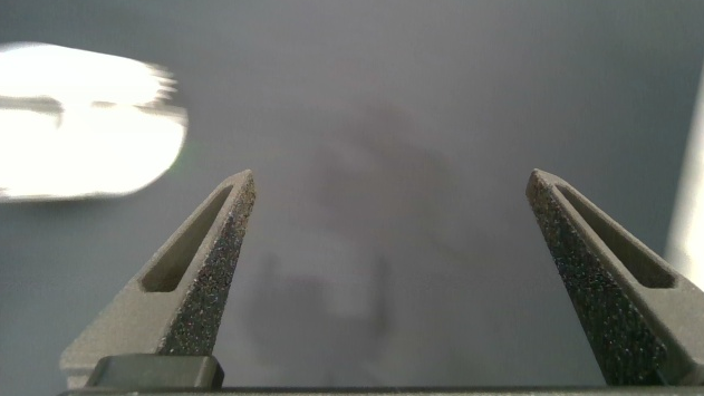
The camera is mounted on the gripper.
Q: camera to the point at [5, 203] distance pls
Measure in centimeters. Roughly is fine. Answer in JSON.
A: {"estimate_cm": 30}
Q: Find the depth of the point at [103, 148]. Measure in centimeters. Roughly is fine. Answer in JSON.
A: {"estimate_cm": 32}
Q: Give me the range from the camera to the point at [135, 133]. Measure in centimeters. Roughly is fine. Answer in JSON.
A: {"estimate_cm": 32}
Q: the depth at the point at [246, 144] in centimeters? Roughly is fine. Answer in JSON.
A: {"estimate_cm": 34}
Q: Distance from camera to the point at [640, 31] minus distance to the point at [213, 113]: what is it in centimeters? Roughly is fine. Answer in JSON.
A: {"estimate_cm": 10}
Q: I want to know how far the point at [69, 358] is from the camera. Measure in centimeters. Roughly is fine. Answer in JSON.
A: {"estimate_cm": 6}
